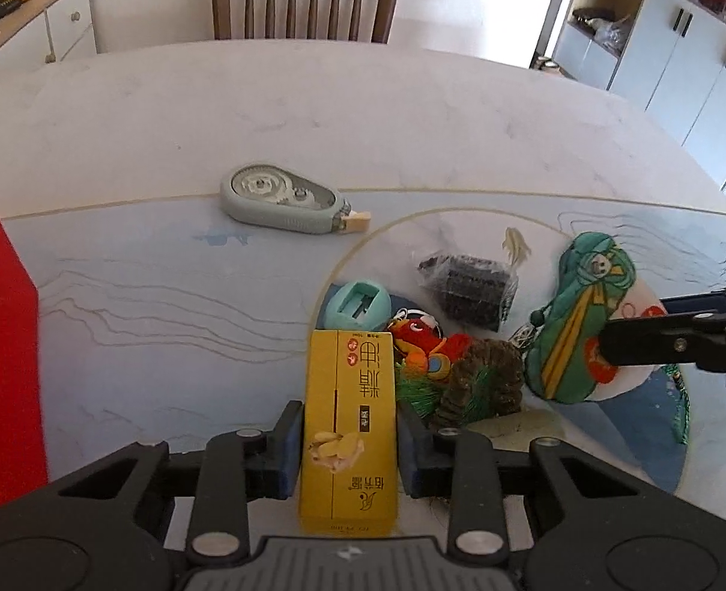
Estimate how far from the lens the point at (x=346, y=281) is. Give it in inches.
Answer:
9.9 inches
Estimate how far from the lens the point at (x=358, y=76) is. Give it in inches.
Answer:
16.7 inches
Estimate how far from the lens the point at (x=561, y=119) is. Give it in inches.
Answer:
17.4 inches
Estimate how far from the lens the point at (x=14, y=33) is. Give it in inches.
Answer:
18.4 inches
